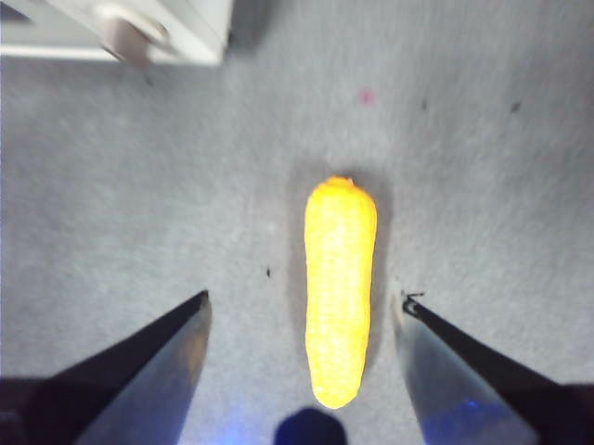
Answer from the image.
The longest measurement of the corn is around 13.7 cm.
Side to side, the width of the corn is about 3.8 cm.
As far as I can tell, the grey table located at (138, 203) is 30.6 cm from the camera.
From the lens, the corn is about 24.0 cm away.
The real-world distance between the corn located at (340, 288) and the grey table is approximately 16.4 cm.
